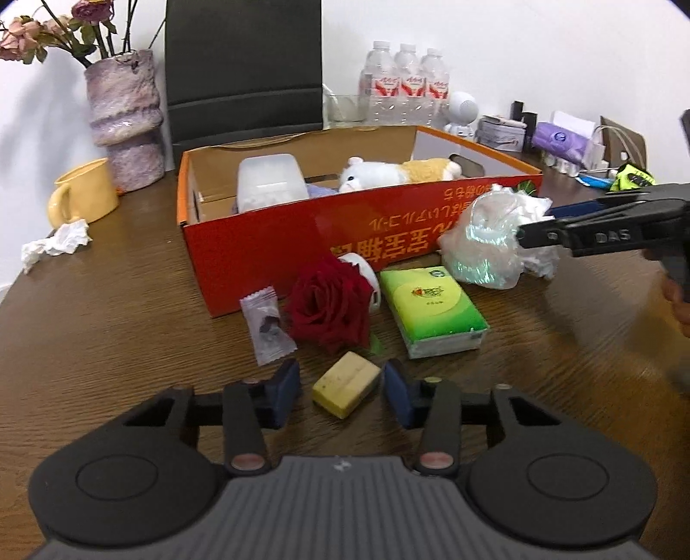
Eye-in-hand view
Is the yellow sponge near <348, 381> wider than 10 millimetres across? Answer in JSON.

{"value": true}

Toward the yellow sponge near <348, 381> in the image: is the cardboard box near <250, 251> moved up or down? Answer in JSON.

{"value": "down"}

